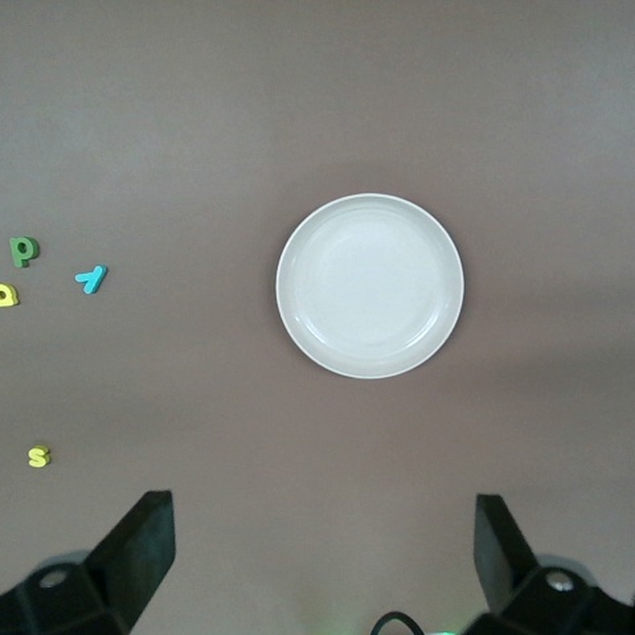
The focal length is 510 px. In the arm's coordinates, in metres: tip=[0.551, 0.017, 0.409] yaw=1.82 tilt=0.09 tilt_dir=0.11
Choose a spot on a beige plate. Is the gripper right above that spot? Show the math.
Beige plate: at (369, 286)
Going straight down, the gripper lands at: (354, 298)
Error right in the picture ≈ 0.018 m
Error up in the picture ≈ 0.013 m
Picture right, in the arm's axes = (cos(yaw), sin(yaw)) = (cos(1.82), sin(1.82)) = (-0.247, 0.969)
Picture up, in the arm's axes = (-sin(yaw), cos(yaw)) = (-0.969, -0.247)
Move = error right × picture right + error up × picture up = 0.018 × (-0.247, 0.969) + 0.013 × (-0.969, -0.247) = (-0.017, 0.014) m
New position = tip + move = (0.551, 0.017) + (-0.017, 0.014) = (0.534, 0.031) m
Distance to move = √((-0.017)² + 0.014²) = 0.022 m
Lined up (within 0.02 m)? 0.022 ≥ 0.02, so no
